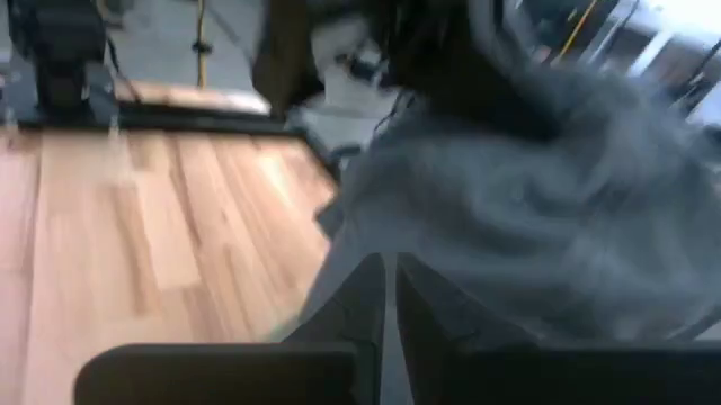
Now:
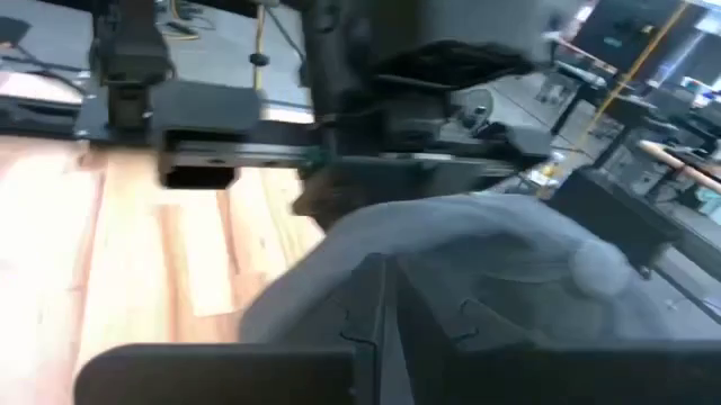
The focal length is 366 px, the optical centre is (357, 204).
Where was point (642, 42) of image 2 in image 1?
[569, 25]
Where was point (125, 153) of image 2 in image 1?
[62, 135]
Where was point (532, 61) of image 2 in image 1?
moved
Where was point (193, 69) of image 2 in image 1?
[129, 65]
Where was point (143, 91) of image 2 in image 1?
[78, 70]
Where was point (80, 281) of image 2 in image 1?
[24, 264]
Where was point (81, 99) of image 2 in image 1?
[2, 79]
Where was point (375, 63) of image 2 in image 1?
moved
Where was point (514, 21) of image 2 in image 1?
out of view
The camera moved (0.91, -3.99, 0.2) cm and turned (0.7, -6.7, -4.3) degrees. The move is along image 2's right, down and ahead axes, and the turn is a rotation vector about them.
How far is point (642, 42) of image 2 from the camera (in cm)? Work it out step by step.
Match in image 1: (569, 25)
Lens distortion: small
With the camera's turn undone = (569, 25) rotated by (-0.7, 6.7, 4.3) degrees = (643, 35)
Disparity in y = 35 - 42 = -7 px, too small to triangulate
Depth ≈ 202.2 cm
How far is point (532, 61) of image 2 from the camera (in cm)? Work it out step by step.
Match in image 1: it moved, so can't triangulate
Depth ≈ 12.4 cm
